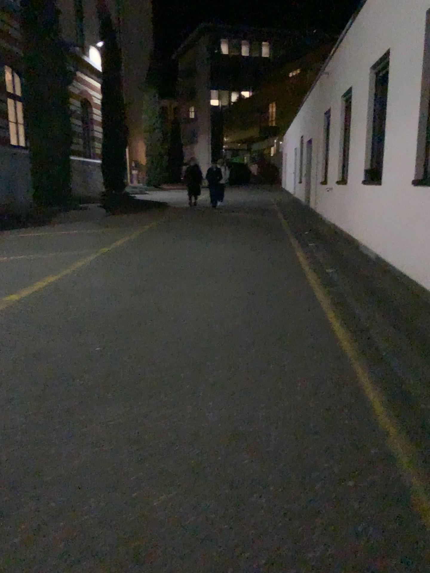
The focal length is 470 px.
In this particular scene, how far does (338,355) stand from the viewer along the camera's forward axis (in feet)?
11.9

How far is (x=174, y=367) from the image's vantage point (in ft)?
10.9

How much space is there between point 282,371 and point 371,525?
4.88 ft

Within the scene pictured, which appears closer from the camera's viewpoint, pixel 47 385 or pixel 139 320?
pixel 47 385

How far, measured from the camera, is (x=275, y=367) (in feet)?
11.2

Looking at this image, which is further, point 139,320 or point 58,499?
point 139,320

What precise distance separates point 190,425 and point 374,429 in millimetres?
1015

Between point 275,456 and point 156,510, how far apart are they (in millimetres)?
670

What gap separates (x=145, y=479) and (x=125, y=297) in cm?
295

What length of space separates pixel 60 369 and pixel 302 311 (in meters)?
2.43

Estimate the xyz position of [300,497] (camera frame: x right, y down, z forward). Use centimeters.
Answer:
(37, 94, 206)

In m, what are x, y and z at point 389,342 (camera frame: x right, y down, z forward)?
(1.44, 0.51, 3.87)

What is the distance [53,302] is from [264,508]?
334cm

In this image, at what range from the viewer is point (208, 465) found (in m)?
2.25

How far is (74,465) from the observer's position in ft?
7.27

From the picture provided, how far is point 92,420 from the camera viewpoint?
8.55 feet

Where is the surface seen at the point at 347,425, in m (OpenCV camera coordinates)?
(0.75, 0.81, 2.65)

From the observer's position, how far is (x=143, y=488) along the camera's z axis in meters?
2.08

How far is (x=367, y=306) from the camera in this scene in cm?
478

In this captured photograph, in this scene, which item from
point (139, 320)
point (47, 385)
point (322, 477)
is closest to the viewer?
point (322, 477)

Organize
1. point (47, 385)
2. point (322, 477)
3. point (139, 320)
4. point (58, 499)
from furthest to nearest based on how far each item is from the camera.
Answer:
point (139, 320) → point (47, 385) → point (322, 477) → point (58, 499)

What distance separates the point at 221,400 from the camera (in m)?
2.89
